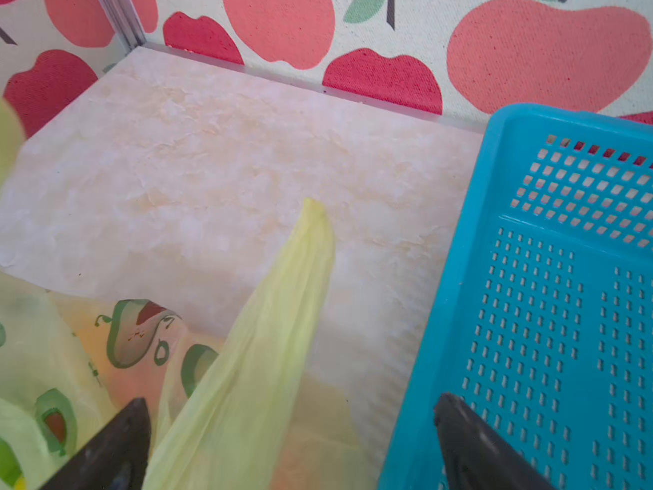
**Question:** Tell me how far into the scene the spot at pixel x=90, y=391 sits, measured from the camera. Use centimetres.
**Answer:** 17.7 cm

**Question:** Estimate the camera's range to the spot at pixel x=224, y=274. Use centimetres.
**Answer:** 35.2 cm

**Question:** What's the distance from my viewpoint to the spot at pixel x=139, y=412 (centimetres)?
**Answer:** 9.1 cm

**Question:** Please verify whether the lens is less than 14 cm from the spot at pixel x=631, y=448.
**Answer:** No

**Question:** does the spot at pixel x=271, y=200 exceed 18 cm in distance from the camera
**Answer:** Yes

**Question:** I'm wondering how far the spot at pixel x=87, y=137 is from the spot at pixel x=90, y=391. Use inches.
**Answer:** 16.8 in

